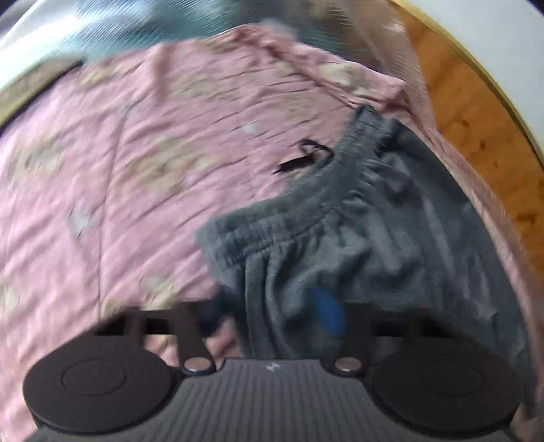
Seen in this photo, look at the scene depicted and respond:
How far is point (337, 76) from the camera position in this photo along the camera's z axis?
34.6 cm

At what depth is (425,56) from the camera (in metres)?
0.356

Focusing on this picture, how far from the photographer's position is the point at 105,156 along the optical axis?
162 millimetres

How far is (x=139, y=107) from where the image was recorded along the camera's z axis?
0.192 m

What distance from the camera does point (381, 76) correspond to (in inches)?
15.02

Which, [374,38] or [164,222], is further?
[374,38]

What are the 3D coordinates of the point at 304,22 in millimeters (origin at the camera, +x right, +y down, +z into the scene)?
(65, -432, 386)

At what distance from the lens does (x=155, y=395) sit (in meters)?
0.045

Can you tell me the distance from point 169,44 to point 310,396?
0.379 m

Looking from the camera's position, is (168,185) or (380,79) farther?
(380,79)

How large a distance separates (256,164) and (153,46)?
23.4cm

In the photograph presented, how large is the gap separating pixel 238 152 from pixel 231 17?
35.0 centimetres

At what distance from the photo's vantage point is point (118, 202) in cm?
15.4

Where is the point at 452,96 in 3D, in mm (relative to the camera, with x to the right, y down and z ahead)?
(372, -286, 372)

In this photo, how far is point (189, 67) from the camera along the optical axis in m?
0.245

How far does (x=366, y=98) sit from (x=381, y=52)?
14.5cm

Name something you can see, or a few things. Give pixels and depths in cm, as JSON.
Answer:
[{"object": "black drawstring", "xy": [302, 158], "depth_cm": 24.1}, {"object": "pink bedsheet", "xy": [136, 143], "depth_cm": 17.7}, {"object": "wooden floor", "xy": [476, 113], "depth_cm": 35.5}]

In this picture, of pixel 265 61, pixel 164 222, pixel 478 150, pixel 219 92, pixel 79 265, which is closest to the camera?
pixel 79 265
